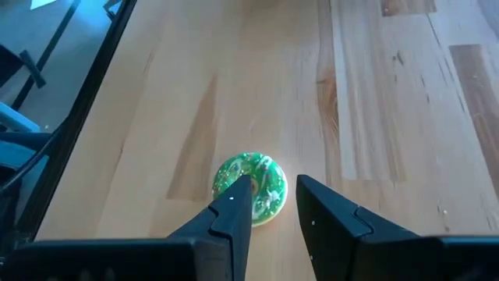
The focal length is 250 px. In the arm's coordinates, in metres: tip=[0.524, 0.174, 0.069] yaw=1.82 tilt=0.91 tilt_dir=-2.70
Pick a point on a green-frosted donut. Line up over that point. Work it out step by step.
Green-frosted donut: pixel (269, 184)
Going straight down, the gripper lands at: (292, 219)
Offset right in the picture ≈ -0.011 m
Offset up in the picture ≈ 0.016 m
Picture right, in the arm's axes = (cos(yaw), sin(yaw)) = (cos(1.82), sin(1.82)) = (-0.247, 0.969)
Picture up, in the arm's axes = (-sin(yaw), cos(yaw)) = (-0.969, -0.247)
Move = offset right × picture right + offset up × picture up = -0.011 × (-0.247, 0.969) + 0.016 × (-0.969, -0.247) = (-0.013, -0.015) m
Goal = tip + move = (0.524, 0.174) + (-0.013, -0.015) = (0.511, 0.159) m
Length of the move = √((-0.013)² + (-0.015)²) = 0.01985 m
Already lined up (within 0.02 m)? 0.01985 < 0.02, so yes
